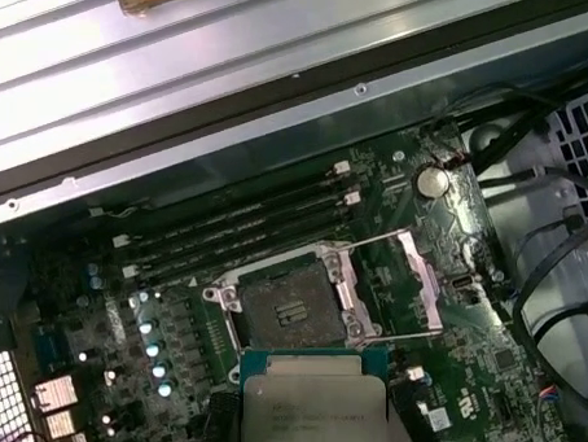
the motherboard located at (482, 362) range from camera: 0.335 meters
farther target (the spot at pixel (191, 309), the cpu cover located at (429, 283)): the spot at pixel (191, 309)
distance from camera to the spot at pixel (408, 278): 0.337 meters
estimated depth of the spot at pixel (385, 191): 0.340 meters
